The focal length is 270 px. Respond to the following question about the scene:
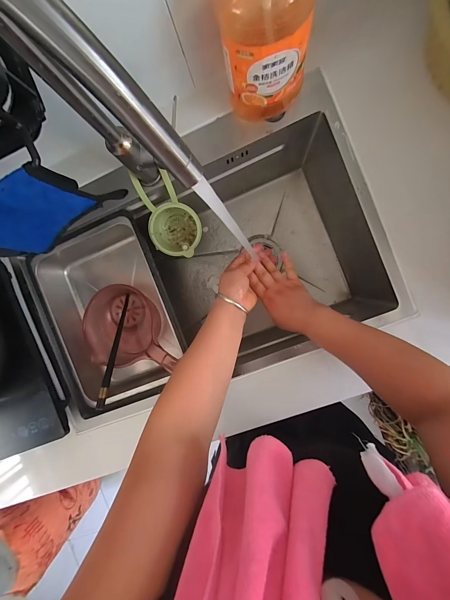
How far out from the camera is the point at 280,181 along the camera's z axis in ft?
2.14

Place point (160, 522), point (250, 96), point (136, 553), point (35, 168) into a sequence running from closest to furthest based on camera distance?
point (136, 553)
point (160, 522)
point (35, 168)
point (250, 96)

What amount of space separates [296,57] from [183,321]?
552mm

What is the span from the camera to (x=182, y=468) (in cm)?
29.6

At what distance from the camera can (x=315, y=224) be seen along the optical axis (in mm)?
659

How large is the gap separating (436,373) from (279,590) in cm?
27.5

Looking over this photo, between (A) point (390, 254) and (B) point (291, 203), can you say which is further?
(B) point (291, 203)

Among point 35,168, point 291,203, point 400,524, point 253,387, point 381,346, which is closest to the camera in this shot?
point 400,524

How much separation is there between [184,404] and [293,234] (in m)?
0.49

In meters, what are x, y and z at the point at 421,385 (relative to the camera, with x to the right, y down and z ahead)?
(0.230, 0.100, 0.319)

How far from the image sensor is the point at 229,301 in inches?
17.74

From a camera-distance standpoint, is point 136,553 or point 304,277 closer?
point 136,553

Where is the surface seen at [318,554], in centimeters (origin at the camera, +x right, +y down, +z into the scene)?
(6.8, 18.5, 19.8)

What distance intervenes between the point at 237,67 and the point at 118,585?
553 mm

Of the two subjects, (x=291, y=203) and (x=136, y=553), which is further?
(x=291, y=203)

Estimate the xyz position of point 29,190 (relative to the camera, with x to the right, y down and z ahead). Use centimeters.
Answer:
(-21.6, -12.1, 30.1)

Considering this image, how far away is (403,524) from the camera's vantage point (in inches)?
6.92

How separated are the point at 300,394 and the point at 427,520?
1.132 ft

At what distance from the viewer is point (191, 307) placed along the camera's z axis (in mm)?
700

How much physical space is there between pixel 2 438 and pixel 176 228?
53.5 cm

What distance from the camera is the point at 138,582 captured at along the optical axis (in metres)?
0.20

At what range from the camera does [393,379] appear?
1.134 feet

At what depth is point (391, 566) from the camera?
0.574ft
